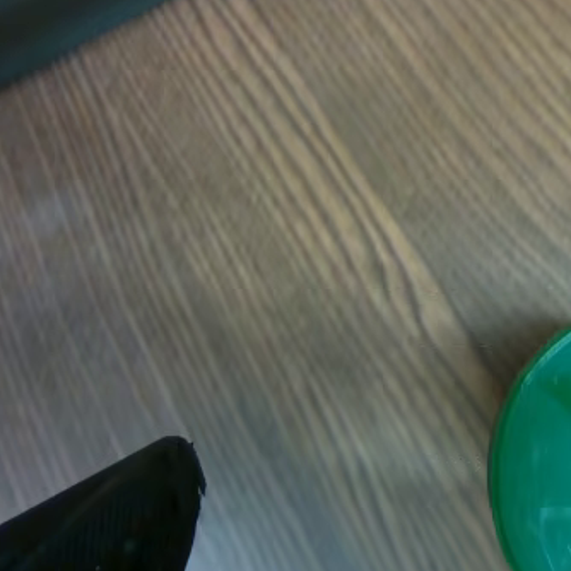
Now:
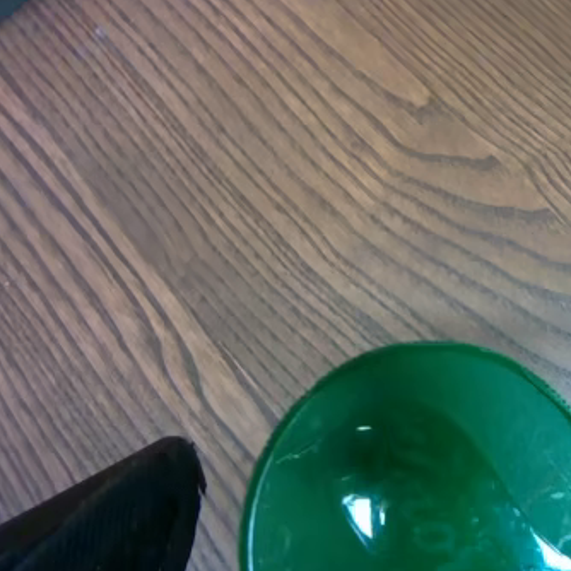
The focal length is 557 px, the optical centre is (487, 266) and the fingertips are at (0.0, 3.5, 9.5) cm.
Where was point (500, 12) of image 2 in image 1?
out of view
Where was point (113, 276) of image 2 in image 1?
[344, 201]
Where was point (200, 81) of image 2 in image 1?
[428, 24]
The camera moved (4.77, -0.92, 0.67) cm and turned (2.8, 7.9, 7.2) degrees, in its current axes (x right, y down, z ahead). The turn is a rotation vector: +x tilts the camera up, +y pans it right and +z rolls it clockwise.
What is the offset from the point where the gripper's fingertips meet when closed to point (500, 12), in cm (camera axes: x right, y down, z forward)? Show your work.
Match in image 1: out of view, so can't triangulate
Depth by eye ≈ 24.3 cm
Right of the camera = (x - centre x) × depth / focal length = (500 - 487) × 24.3 / 557 = 0.6 cm
Down from the camera = (y - centre y) × depth / focal length = (12 - 266) × 24.3 / 557 = -11.1 cm
From the fingertips = (right, down, depth) - fingertips = (0.6, -11.1, 24.3) - (0.0, 3.5, 9.5) = (0.6, -14.6, 14.8) cm
Is that point where the fingertips would close? no
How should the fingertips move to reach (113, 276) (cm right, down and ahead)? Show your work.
Match in image 1: (344, 201)
Lens distortion: small
With the camera's turn undone = (344, 201) rotated by (-2.8, -7.9, -7.2) degrees = (254, 250)
Disparity in x = 254 - 113 = 141 px
Pixels from centre = 254 - 487 = -233 px
Depth = (focal length × move right - pixels from centre × move ahead) / disparity = (557 × 4.77 - (-233) × 0.67) / 141 = (2656.89 - (-156.11)) / 141 = 2813 / 141 = 20.0 cm
Right of the camera ≈ -13.6 cm
Down from the camera ≈ 0.4 cm
From the fingertips = (right, down, depth) - fingertips = (-13.6, 0.4, 20.0) - (0.0, 3.5, 9.5) = (-13.6, -3.1, 10.5) cm
Is that point where the fingertips would close? no
